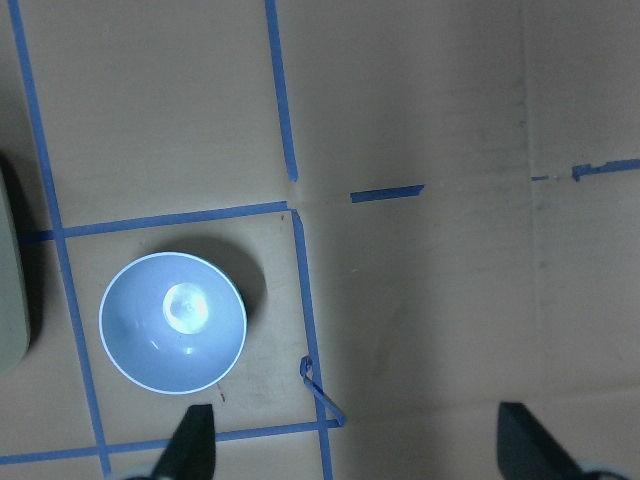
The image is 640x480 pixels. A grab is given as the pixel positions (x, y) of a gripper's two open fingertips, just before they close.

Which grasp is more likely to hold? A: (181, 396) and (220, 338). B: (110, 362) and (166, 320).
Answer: B

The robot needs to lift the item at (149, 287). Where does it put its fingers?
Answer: [[141, 389], [180, 332]]

